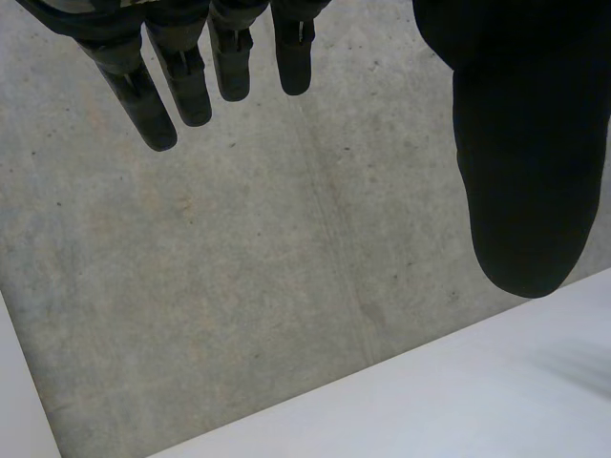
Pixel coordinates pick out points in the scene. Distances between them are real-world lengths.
[request] I want to know how far point column 398, row 209 is from point column 130, row 221.
[reply] 0.506 meters
[request] How far is point column 272, row 345 away from point column 262, row 89?
[reply] 0.484 meters
[request] Looking at this photo, what's the depth of point column 262, row 89?
[reply] 0.701 meters
[request] camera to point column 130, row 221 distance pls
[reply] 0.657 meters
[request] Camera distance of point column 272, row 345?
[reply] 0.708 meters
